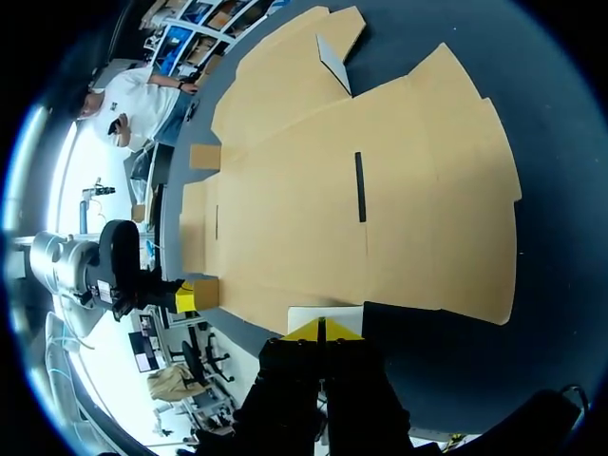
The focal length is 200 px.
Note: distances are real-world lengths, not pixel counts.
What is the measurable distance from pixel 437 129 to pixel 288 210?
11.5cm

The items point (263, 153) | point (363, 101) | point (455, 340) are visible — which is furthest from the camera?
point (263, 153)

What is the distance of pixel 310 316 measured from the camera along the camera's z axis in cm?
11.5

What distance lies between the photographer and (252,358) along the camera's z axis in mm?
1579

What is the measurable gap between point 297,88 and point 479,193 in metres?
0.172

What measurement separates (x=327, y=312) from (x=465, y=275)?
0.078 metres

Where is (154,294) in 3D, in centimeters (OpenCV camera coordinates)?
(-18.8, 5.9, 16.5)

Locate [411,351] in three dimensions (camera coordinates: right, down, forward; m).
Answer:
(0.052, 0.060, 0.092)

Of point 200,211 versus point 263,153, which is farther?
point 200,211

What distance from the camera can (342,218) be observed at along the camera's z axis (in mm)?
119

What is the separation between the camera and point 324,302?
0.125m

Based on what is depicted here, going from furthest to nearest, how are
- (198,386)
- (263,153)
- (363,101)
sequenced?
(198,386) → (263,153) → (363,101)

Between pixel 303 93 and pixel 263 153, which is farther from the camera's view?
pixel 263 153

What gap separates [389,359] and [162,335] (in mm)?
2671

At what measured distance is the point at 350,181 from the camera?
0.116 metres

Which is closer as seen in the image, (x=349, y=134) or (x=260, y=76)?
(x=349, y=134)

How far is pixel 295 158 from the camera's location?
144mm

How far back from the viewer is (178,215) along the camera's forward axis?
0.382m

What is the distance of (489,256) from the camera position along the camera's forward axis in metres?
0.069

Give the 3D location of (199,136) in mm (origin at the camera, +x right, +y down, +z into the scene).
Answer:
(-258, -230, 328)

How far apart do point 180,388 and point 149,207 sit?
201.1 cm

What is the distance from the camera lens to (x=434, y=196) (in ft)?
0.279

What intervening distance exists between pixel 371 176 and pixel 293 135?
0.083 meters
